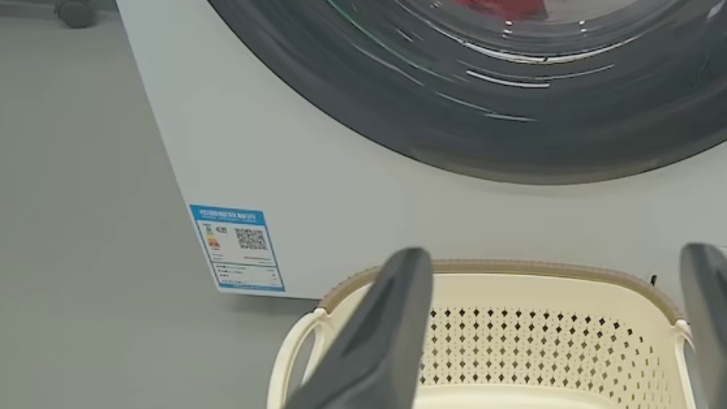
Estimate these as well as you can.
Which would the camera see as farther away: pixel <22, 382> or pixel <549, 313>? pixel <22, 382>
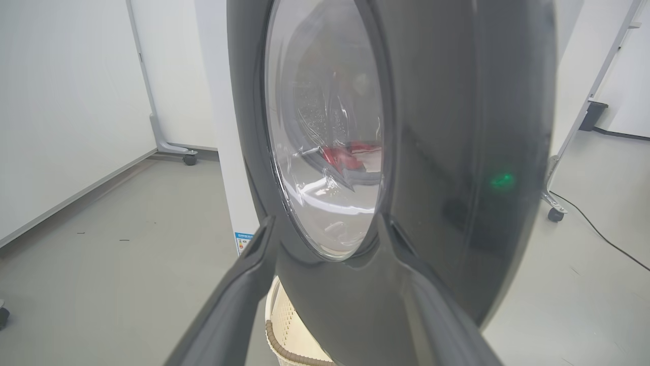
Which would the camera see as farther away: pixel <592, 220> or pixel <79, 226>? pixel <592, 220>
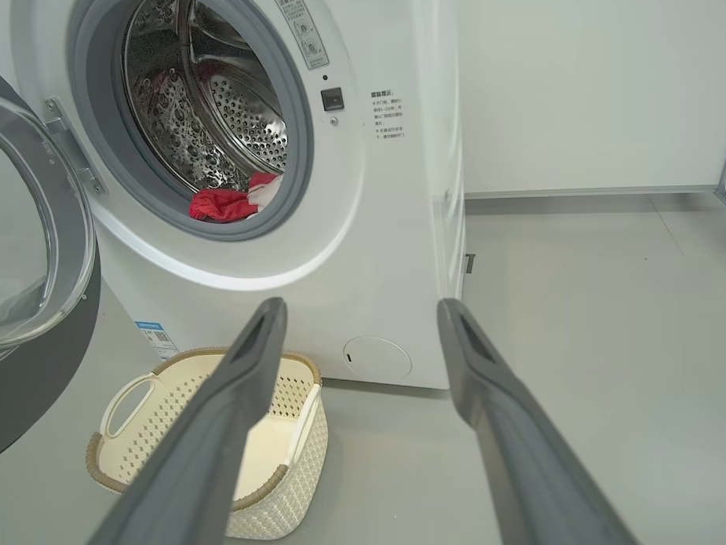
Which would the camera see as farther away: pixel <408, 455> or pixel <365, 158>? pixel <408, 455>
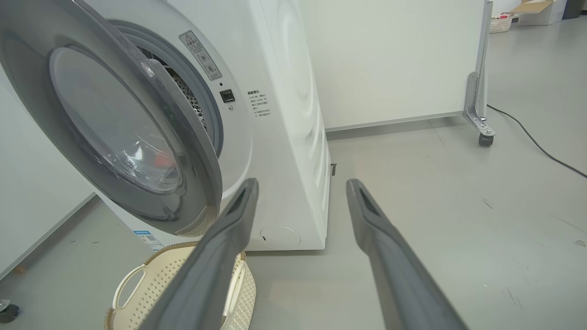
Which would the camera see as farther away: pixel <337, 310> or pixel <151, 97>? pixel <337, 310>
